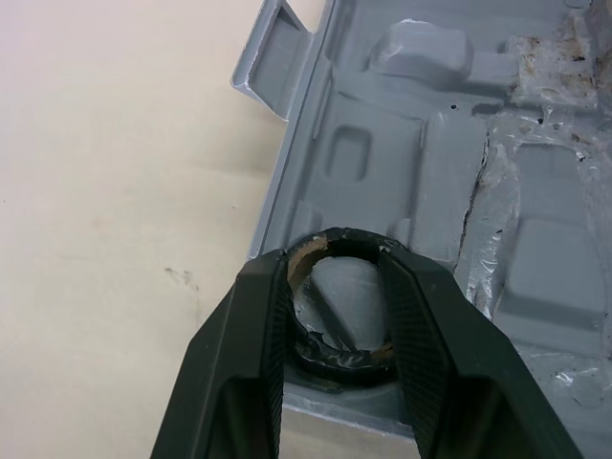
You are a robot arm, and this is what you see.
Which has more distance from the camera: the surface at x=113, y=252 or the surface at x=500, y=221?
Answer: surface at x=113, y=252
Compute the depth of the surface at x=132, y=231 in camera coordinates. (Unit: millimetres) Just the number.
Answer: 145
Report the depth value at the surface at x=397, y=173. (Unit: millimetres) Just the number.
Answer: 129
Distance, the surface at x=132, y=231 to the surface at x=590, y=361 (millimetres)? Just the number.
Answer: 154
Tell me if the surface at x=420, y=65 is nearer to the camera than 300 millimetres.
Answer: Yes
